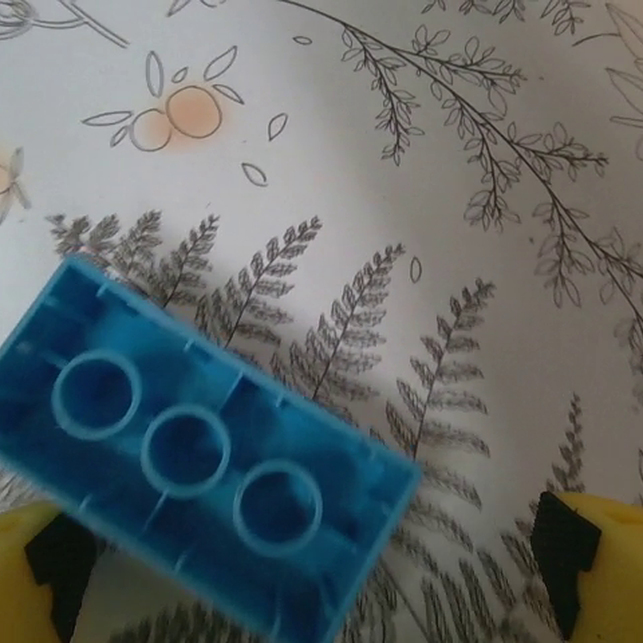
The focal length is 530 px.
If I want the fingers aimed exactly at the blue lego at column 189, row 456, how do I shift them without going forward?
19mm left, 18mm up
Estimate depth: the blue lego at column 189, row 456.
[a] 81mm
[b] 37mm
a
